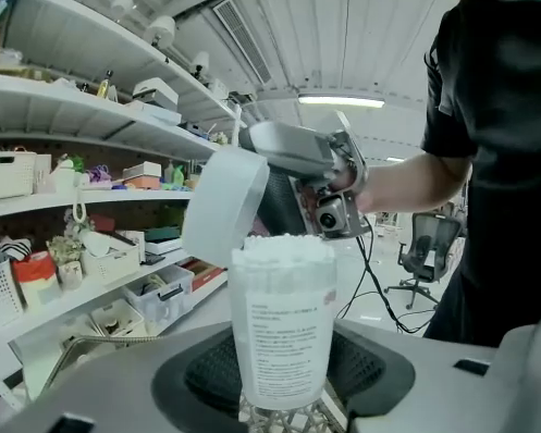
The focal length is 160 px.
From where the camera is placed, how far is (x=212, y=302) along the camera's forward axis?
1452 mm

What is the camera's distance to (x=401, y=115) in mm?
2402

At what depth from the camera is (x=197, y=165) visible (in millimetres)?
1933

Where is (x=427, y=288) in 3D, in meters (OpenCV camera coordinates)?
(1.944, 0.842, 1.391)

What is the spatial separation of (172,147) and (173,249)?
0.844 m

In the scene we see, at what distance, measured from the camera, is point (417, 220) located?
4.377ft

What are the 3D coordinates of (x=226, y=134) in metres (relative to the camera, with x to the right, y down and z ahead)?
(-0.578, -1.091, 2.086)

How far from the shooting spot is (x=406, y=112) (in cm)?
223.6

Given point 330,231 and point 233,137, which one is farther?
point 233,137

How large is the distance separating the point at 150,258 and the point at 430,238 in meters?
2.313

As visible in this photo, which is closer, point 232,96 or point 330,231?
point 330,231

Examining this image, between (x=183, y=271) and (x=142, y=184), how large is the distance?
2.104ft

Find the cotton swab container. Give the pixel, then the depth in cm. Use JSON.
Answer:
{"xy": [282, 326], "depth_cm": 6.1}

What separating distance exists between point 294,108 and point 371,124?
5.691 feet

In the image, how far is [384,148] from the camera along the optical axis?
12.941 ft

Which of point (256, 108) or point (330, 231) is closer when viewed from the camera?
point (330, 231)

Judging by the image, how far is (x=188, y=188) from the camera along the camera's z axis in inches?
46.90

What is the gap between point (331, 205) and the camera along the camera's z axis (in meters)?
0.158
